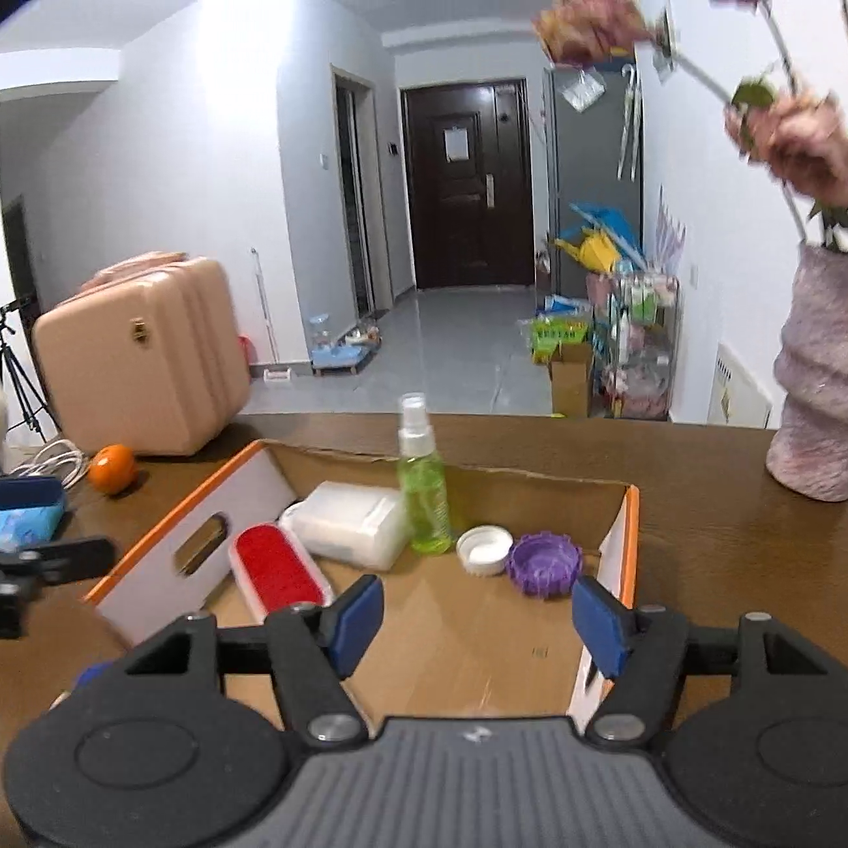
[request] To move the view from the orange near x=112, y=469 over to the purple lid, should the camera pan right or left?
[reply] right
[request] Is the cardboard box near x=628, y=522 more or less of a hazard to an arm working on the right side of the view than to one on the left?
[reply] more
